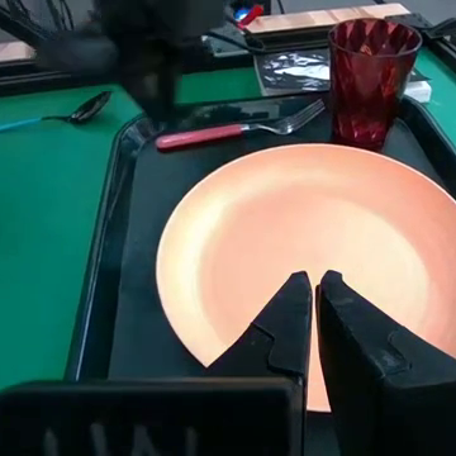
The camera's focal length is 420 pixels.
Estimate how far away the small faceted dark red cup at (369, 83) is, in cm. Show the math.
True size: about 7.1 cm
Edges: (331, 74), (403, 92)
Apparent size = sqrt((403 - 331)^2 + (92 - 74)^2) = 74 px
Depth = focal length * true size / apparent size = 420 * 7.1 / 74 = 40.3 cm
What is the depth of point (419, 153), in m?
0.433
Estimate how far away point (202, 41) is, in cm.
56.5
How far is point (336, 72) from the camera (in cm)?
39.6
